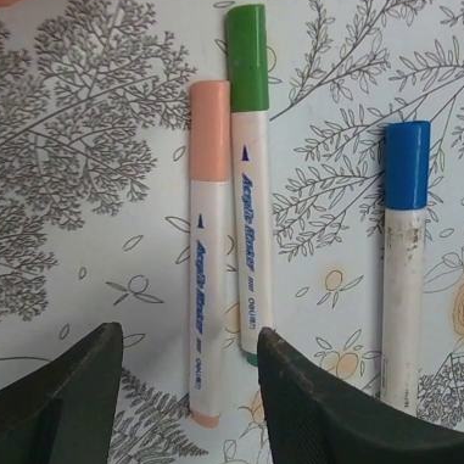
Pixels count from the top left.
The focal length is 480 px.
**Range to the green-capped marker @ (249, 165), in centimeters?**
15.6

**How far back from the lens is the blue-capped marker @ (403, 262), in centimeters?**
18.3

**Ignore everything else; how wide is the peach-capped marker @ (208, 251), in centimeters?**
1.2

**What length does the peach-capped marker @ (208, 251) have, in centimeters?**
12.0

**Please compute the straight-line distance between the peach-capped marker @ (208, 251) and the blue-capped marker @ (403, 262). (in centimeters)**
8.0

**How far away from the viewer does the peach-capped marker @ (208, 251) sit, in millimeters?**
160

